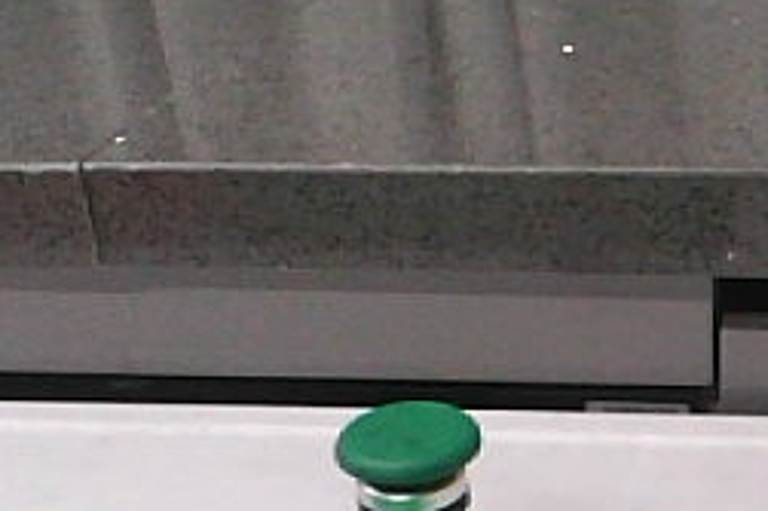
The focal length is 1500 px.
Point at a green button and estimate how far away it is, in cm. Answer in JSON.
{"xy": [405, 445], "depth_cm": 38.6}
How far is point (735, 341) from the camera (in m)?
0.554
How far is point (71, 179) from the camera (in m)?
0.534
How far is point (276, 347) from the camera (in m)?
0.575
